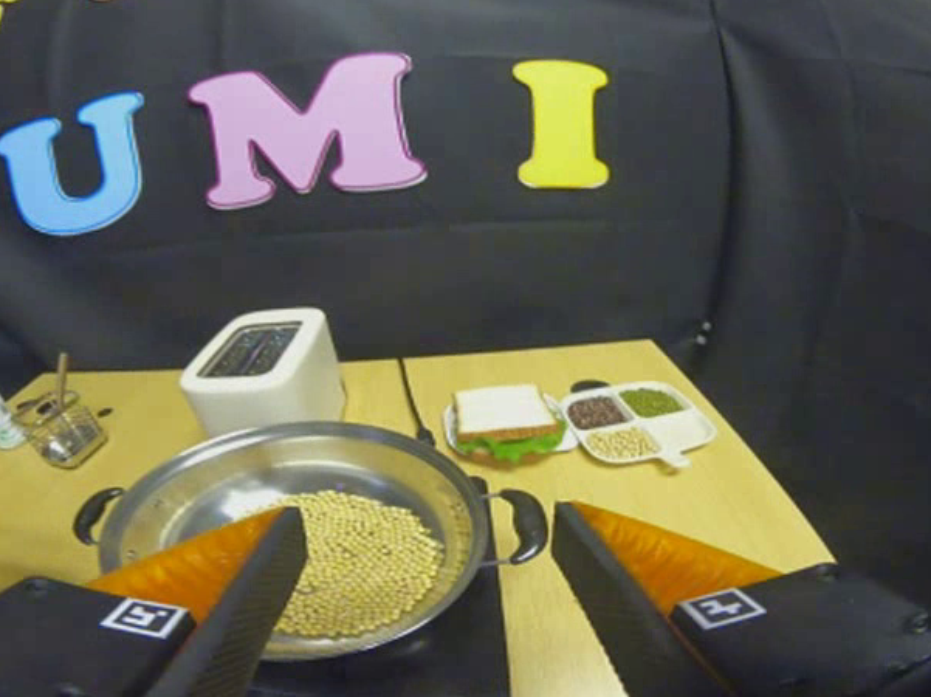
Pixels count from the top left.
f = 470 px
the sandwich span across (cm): 10.2
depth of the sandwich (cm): 44.4
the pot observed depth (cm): 38.7
